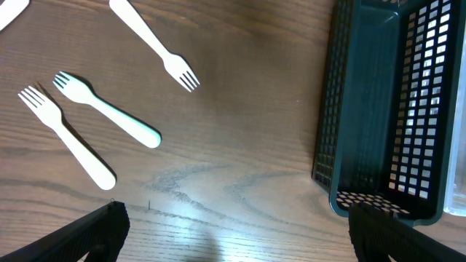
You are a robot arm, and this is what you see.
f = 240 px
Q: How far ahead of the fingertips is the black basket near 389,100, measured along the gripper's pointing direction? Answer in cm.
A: 25.4 cm
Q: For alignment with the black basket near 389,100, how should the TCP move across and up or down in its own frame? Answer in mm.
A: 223 mm right, then 37 mm down
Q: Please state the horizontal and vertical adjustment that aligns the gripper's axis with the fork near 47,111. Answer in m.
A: 0.241 m left, then 0.038 m down
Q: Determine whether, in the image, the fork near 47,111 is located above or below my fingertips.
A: above
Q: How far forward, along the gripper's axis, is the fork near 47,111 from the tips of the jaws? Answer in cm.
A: 21.1 cm
